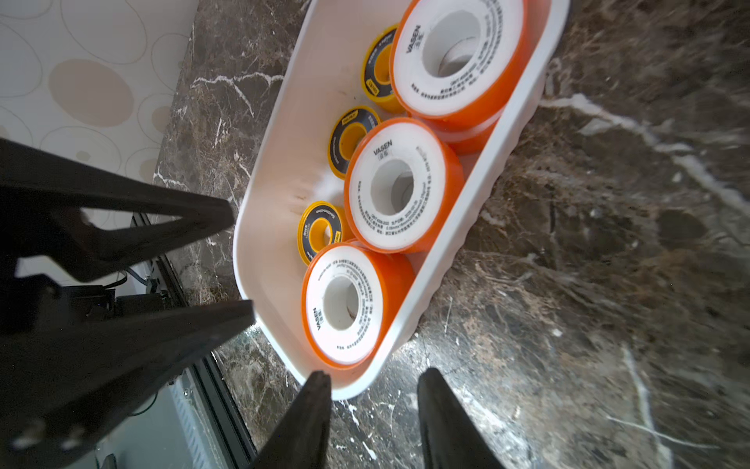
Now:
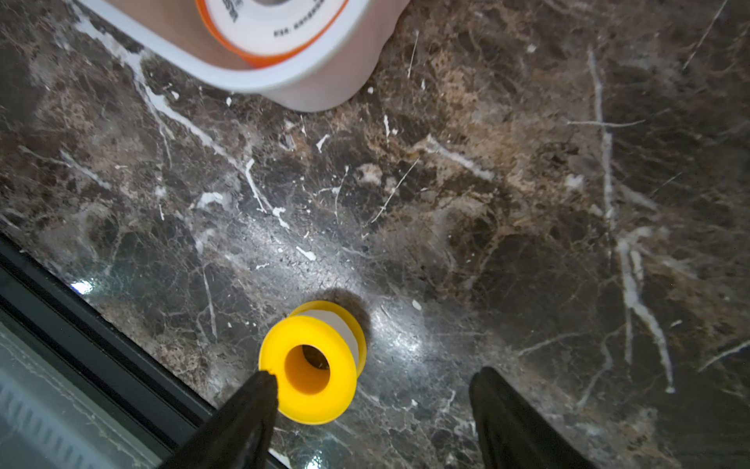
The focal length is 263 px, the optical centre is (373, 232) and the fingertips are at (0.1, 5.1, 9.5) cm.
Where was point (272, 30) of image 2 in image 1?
[336, 345]
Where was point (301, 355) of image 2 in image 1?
out of view
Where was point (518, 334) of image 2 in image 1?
out of view
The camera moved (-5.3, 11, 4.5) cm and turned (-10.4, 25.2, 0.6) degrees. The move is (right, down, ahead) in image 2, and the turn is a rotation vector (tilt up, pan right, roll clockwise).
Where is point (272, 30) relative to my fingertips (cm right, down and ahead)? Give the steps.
Same point in image 1: (336, 345)
Lens distortion: small, but non-square pixels can throw off triangulation
Depth ≈ 10.2 cm
Right of the camera ≈ -3.9 cm
Down from the camera ≈ -7.3 cm
From the fingertips = (right, down, depth) − fingertips = (-3.9, -7.3, 10.2) − (0.1, 5.1, 9.5) = (-4.0, -12.4, 0.7) cm
Would the fingertips close on that exact spot? no
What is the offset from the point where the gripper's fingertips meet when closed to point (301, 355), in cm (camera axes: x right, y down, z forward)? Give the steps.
Same point in image 1: out of view, so can't triangulate
Depth ≈ 16.2 cm
Right of the camera ≈ -4.5 cm
Down from the camera ≈ 7.1 cm
From the fingertips = (right, down, depth) − fingertips = (-4.5, 7.1, 16.2) − (0.1, 5.1, 9.5) = (-4.6, 2.0, 6.7) cm
Would the fingertips close on that exact spot? no
